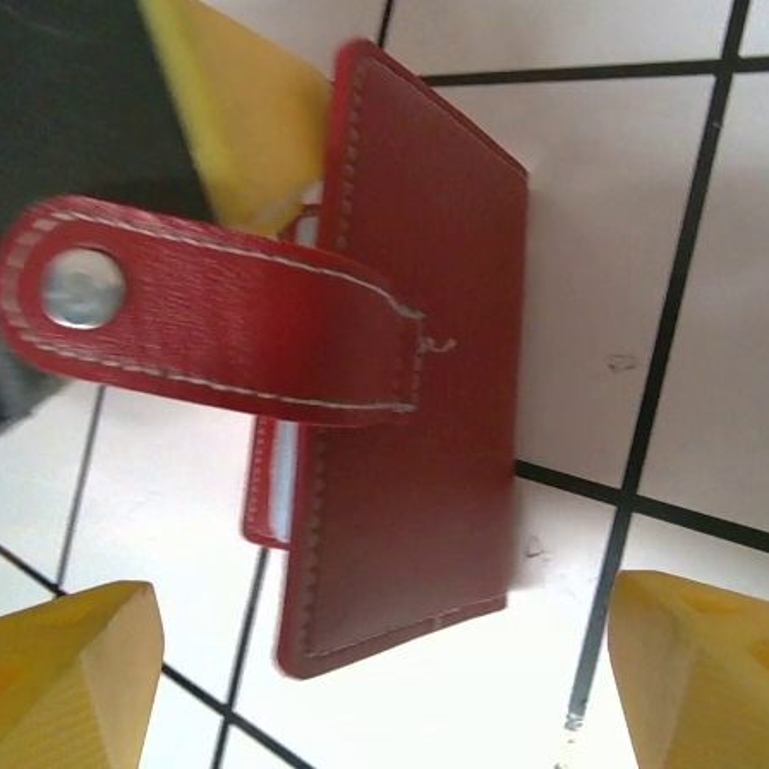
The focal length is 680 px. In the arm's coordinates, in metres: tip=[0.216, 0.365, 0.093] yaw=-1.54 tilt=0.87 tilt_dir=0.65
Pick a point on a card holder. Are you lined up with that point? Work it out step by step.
Card holder: pixel (412, 460)
Spot straight below the gripper: (576, 568)
Offset right in the image ≈ -0.011 m
Offset up in the image ≈ 0.023 m
Image right, in the arm's axes = (cos(yaw), sin(yaw)) = (cos(-1.54), sin(-1.54)) = (0.031, -1.000)
Image up, in the arm's axes = (-sin(yaw), cos(yaw)) = (1.000, 0.031)
Move = offset right × image right + offset up × image up = -0.011 × (0.031, -1.000) + 0.023 × (1.000, 0.031) = (0.023, 0.012) m
New position = tip + move = (0.216, 0.365) + (0.023, 0.012) = (0.239, 0.377) m
Distance to move = √(0.023² + 0.012²) = 0.026 m
Lined up (within 0.02 m)? 0.026 ≥ 0.02, so no
